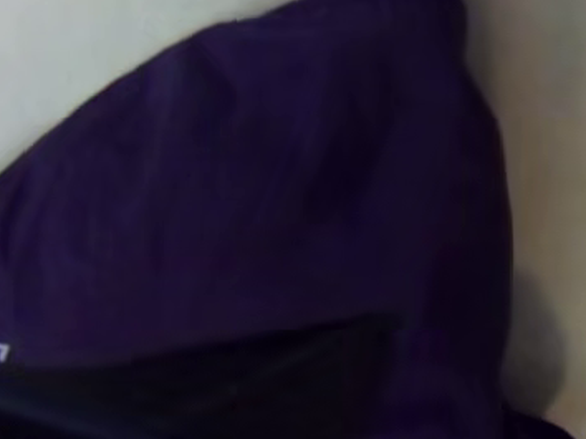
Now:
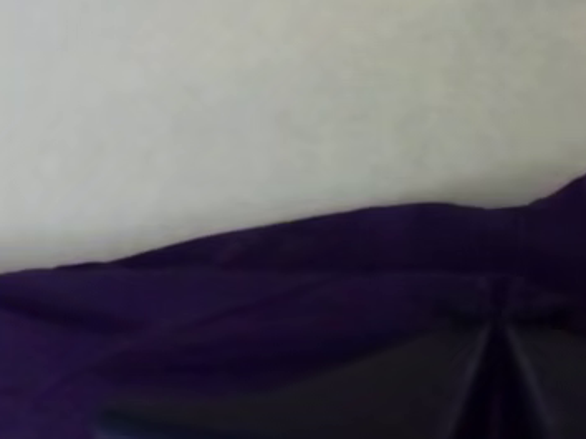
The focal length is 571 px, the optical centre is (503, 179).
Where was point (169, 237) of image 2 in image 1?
[30, 132]
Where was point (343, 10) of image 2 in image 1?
out of view
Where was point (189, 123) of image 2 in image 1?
[29, 17]
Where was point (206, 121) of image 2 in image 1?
[41, 10]
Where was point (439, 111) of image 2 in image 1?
out of view
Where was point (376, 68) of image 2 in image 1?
out of view
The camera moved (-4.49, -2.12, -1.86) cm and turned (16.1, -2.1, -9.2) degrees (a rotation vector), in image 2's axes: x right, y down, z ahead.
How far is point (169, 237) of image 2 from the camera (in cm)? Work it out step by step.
Same point in image 1: (30, 132)
Lens distortion: too large to triangulate
Estimated depth ≈ 18.5 cm
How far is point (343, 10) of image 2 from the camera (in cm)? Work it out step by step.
Same point in image 1: out of view, so can't triangulate
Estimated depth ≈ 19.1 cm
